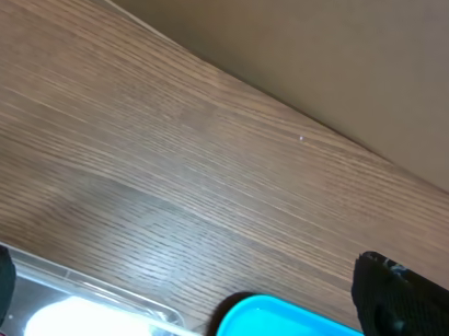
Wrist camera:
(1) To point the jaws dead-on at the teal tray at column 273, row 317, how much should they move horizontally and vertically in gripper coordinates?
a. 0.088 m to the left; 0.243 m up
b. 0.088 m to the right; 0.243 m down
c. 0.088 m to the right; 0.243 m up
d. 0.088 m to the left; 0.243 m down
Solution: b.
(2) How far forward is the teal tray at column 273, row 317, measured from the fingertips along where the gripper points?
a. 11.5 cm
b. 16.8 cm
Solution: b.
